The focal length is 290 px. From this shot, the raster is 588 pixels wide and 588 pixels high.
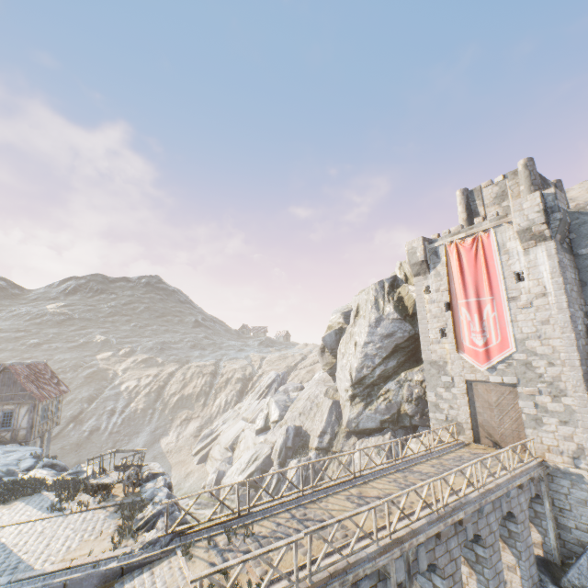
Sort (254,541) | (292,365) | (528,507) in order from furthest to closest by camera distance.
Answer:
(292,365) > (528,507) > (254,541)

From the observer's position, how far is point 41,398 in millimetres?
23719

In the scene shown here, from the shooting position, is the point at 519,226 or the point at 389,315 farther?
the point at 389,315

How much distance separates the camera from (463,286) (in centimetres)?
2005

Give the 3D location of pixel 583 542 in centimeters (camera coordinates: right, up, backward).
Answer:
(1422, -1219, -1442)

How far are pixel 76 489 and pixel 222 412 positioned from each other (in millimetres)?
38880

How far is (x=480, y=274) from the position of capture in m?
19.4

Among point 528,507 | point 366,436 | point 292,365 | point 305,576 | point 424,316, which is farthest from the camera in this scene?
point 292,365

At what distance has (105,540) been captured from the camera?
33.5 ft

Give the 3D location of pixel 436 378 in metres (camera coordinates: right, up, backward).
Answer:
(10.42, -6.20, -21.44)

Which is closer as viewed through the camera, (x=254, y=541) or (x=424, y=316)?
(x=254, y=541)

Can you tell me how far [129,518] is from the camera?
435 inches

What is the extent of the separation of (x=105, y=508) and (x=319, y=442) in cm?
2067

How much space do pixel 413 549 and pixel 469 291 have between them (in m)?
15.3

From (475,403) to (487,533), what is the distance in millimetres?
8294

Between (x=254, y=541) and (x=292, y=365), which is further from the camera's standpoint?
(x=292, y=365)

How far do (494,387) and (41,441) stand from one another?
37350 millimetres

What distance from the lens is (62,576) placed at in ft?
28.0

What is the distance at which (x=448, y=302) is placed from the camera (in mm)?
22578

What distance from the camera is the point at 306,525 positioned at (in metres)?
10.5

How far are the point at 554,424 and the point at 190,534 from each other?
60.3 ft

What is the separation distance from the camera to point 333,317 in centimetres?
3747

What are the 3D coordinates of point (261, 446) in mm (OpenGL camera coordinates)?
(-3775, -17707, -34031)
